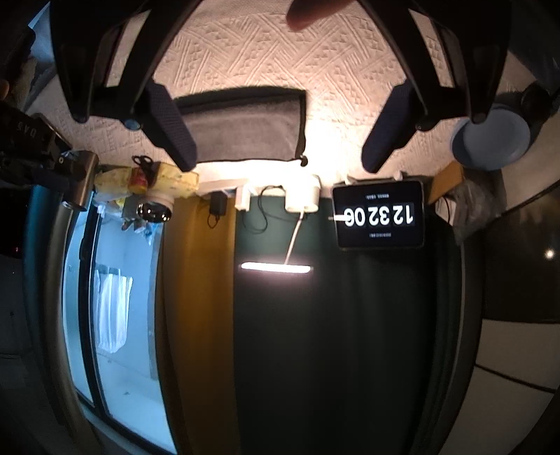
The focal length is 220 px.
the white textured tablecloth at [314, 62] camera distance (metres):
0.22
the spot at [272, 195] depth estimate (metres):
0.66
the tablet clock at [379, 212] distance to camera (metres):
0.52
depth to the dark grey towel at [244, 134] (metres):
0.38
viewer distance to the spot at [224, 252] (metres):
0.63
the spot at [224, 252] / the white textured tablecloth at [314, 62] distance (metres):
0.55
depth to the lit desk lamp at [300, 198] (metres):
0.57
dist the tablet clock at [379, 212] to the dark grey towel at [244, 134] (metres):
0.38
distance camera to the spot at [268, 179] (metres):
0.58
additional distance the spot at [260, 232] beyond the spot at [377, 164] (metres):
0.53
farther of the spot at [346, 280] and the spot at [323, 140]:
spot at [346, 280]
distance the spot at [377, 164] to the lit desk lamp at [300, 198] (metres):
0.48
